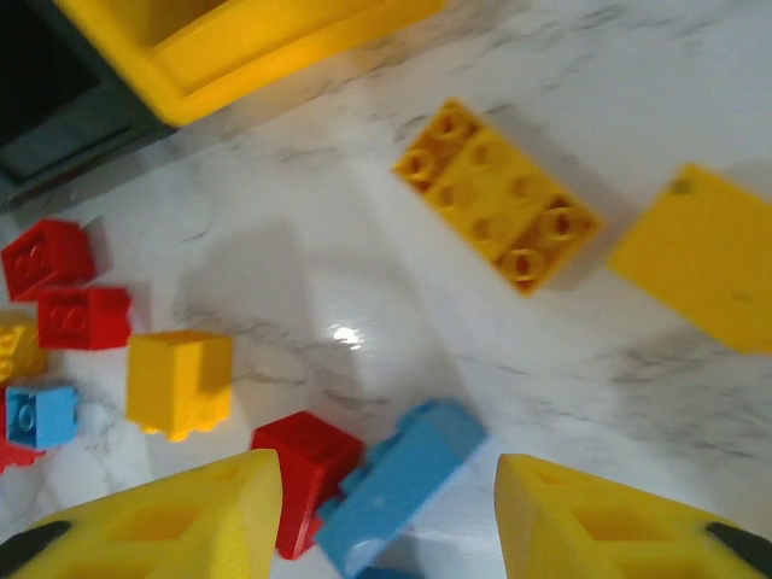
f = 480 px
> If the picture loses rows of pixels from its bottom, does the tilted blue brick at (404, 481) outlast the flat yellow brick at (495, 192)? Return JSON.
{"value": "no"}
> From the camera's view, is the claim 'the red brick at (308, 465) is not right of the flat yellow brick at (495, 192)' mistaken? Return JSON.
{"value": "no"}
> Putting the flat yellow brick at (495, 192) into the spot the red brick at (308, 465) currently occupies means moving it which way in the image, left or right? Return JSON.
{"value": "left"}
